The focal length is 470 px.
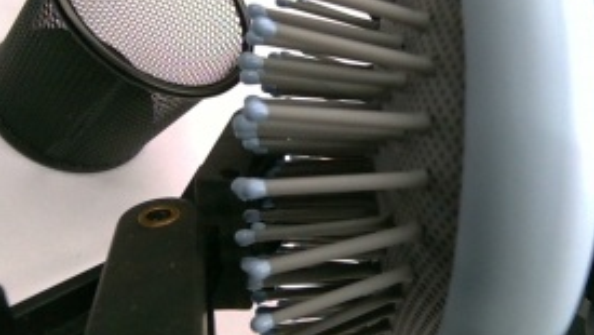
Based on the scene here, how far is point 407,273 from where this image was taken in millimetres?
80

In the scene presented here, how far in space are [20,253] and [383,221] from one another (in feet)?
0.64

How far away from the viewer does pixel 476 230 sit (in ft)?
0.20

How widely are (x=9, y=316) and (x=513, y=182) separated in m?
0.07

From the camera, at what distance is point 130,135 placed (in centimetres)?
22.5

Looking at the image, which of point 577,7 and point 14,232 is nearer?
point 577,7

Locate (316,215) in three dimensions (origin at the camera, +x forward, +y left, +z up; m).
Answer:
(0.087, -0.004, -0.009)

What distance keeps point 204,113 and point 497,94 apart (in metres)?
0.28

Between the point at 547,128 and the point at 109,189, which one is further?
the point at 109,189

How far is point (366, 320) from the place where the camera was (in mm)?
86

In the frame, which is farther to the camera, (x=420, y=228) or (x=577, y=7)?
(x=420, y=228)

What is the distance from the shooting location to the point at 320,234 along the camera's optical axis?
0.276ft

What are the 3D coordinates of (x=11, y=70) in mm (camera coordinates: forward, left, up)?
(209, 119, 41)

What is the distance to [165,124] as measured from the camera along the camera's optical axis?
22.5 cm

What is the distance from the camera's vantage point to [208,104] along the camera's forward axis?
1.066ft

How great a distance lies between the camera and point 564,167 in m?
0.05

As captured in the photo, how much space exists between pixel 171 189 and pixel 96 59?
4.70 inches

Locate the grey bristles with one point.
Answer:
[325,109]
